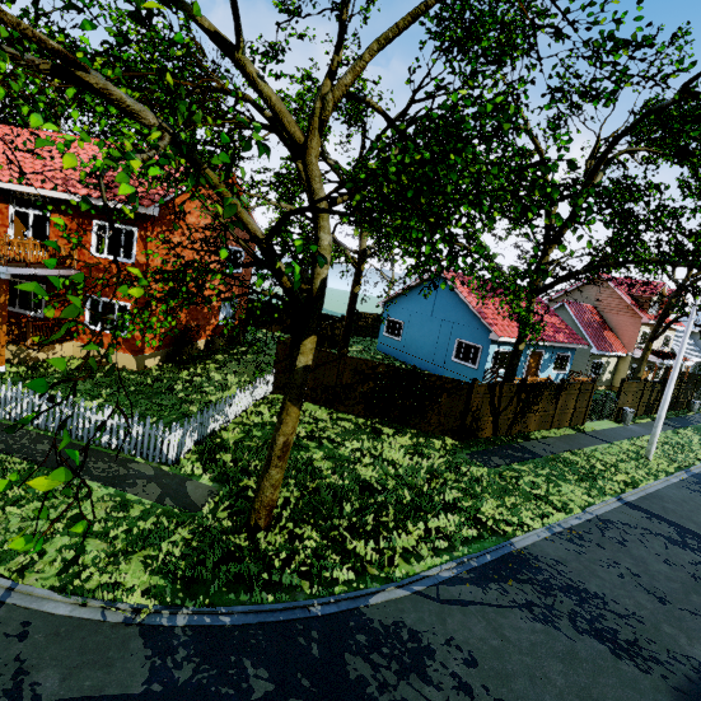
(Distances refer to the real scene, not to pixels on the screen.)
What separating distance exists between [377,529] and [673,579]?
298 inches

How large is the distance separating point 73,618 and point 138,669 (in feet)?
4.83

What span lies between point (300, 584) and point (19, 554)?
5066mm

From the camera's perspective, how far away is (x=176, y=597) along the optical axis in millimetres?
7237

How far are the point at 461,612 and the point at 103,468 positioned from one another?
28.9ft

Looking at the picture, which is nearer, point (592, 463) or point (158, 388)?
point (158, 388)

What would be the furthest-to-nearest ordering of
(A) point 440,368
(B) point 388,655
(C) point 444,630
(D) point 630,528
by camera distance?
1. (A) point 440,368
2. (D) point 630,528
3. (C) point 444,630
4. (B) point 388,655

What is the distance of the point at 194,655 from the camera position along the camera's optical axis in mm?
6282

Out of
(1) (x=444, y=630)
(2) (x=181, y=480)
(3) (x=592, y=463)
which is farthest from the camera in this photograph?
(3) (x=592, y=463)

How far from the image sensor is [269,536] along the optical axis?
29.3ft

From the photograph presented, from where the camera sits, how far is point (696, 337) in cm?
4574

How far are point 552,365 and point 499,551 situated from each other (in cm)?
2101

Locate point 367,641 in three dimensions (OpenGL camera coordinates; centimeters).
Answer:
(28, -489, -706)

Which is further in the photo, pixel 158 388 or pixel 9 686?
pixel 158 388

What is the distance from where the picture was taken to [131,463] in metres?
10.7

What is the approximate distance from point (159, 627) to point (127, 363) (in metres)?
12.5

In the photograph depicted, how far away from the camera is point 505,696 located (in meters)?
6.57

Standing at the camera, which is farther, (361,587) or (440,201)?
(361,587)

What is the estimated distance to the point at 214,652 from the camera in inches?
252

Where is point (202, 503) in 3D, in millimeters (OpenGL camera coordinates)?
(-3489, -3595, -9803)

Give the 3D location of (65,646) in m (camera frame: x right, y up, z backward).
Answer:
(-4.11, -4.26, -6.06)

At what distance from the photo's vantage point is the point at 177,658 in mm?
6199

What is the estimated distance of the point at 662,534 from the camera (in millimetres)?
12450
